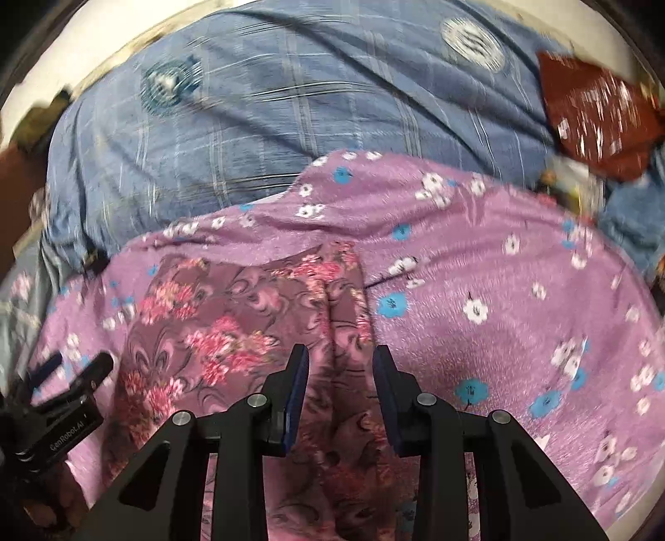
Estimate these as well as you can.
Along the camera's viewing axis, the spot at (x=344, y=73) is 28.6cm out.
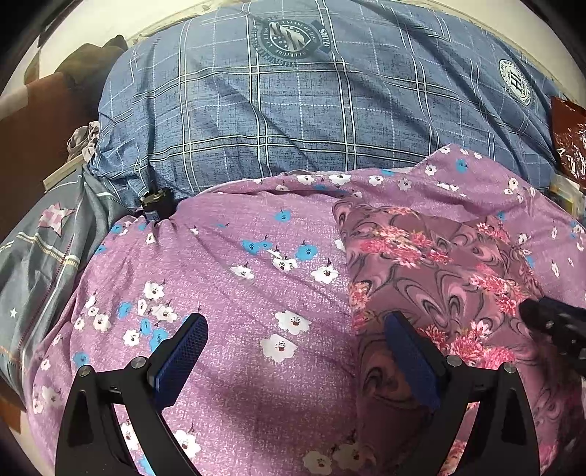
Along the camera's viewing axis, the spot at (x=245, y=95) is 32.6cm out.
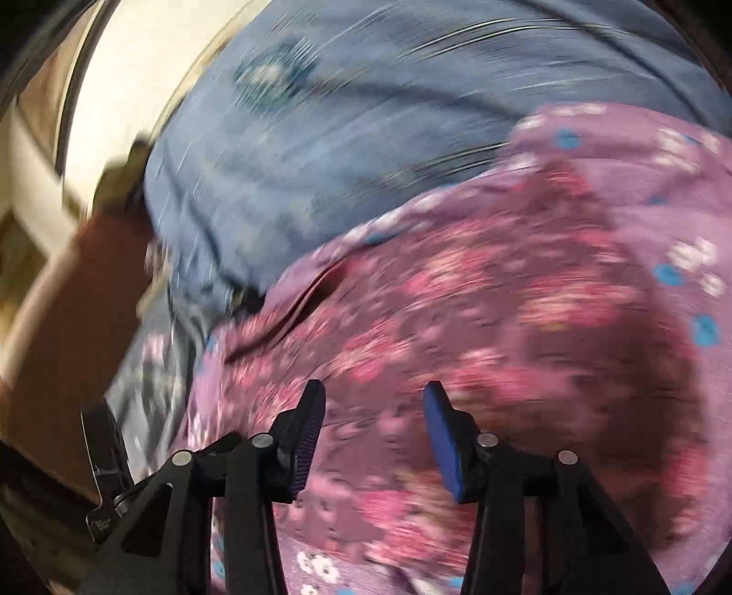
Along the camera's viewing axis, the spot at (x=588, y=363) is 9.8cm out.
